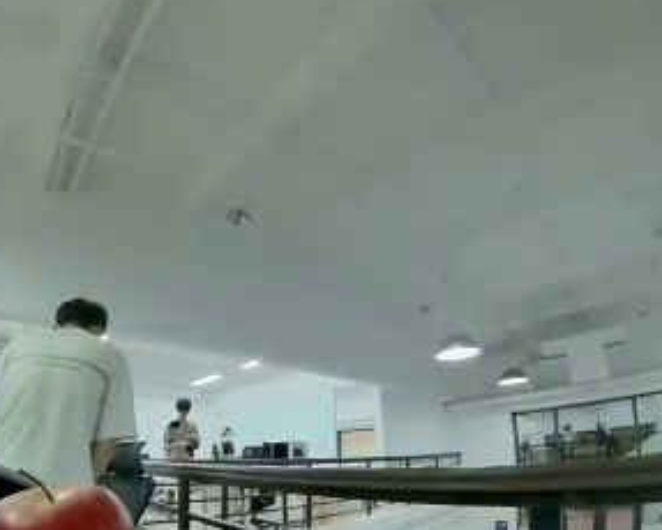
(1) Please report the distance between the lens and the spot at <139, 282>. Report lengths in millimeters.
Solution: 2898 mm
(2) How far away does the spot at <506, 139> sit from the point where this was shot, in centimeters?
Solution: 298.8 cm
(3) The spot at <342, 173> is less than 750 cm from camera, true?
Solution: yes
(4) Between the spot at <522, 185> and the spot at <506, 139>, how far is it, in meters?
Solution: 0.552 m
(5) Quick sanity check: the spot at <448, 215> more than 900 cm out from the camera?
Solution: no
